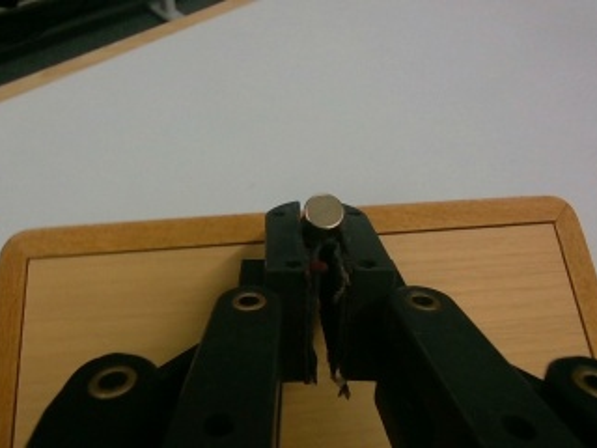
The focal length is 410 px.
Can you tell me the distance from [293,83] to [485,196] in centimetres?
14.4

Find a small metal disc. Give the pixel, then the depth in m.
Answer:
[323, 211], 0.095 m

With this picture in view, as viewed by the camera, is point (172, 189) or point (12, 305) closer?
point (12, 305)

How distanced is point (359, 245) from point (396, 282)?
0.038 feet

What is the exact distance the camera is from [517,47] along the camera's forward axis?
32.2 cm

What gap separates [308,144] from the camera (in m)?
0.239

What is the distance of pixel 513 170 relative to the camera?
233mm

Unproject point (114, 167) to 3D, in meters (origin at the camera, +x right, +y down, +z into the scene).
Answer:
(-0.102, -0.032, 0.219)

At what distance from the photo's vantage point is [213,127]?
24.4 cm

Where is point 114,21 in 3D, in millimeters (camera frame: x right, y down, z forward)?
(-757, -834, 1615)

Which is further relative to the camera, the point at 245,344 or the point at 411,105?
the point at 411,105

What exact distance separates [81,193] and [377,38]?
0.249m

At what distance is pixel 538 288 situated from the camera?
4.38 inches

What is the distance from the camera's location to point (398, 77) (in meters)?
0.288

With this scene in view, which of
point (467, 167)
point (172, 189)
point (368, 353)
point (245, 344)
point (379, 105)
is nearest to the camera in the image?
point (245, 344)

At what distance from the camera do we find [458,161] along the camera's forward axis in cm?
23.6

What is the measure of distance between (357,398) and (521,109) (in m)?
0.245

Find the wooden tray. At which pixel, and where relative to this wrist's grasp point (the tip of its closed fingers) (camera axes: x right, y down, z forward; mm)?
(157, 271), offset (-39, 5, -11)

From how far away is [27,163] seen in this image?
0.714 feet
